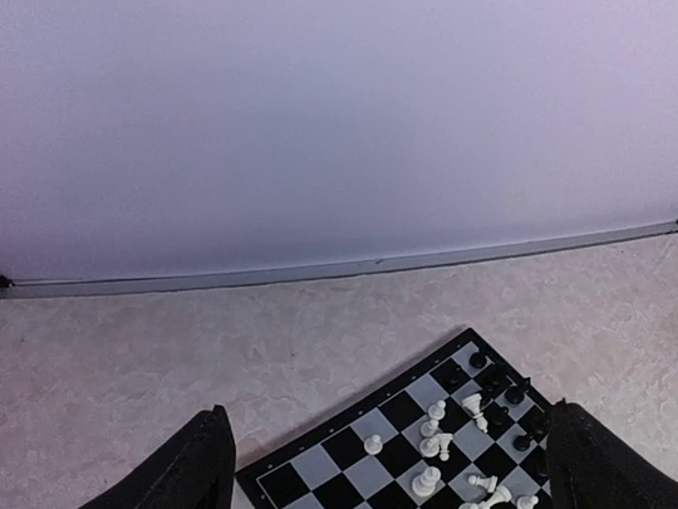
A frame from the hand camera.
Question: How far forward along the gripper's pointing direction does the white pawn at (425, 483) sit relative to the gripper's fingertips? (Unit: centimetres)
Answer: 12.8

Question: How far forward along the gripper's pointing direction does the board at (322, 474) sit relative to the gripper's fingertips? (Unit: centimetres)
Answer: 13.3

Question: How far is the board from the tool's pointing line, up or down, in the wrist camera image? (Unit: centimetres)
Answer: down by 24.7

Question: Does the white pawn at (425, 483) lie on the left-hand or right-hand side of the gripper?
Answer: right

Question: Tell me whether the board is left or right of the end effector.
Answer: left

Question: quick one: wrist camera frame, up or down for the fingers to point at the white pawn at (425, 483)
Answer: down

